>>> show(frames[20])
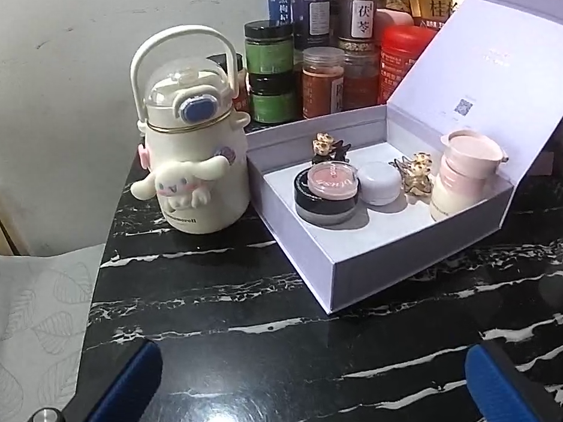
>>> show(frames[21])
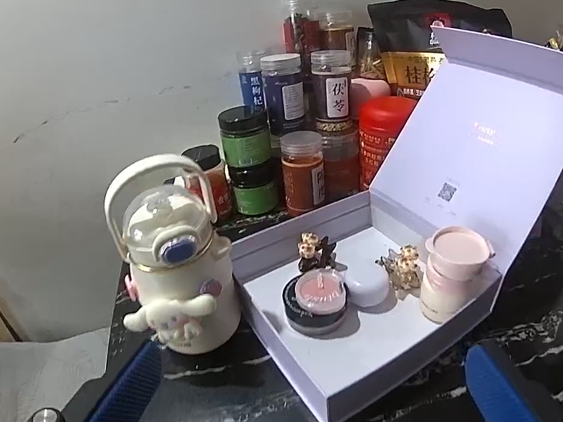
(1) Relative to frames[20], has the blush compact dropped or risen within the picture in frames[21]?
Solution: dropped
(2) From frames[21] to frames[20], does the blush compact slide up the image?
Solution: yes
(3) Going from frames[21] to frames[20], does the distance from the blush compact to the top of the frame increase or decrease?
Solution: decrease
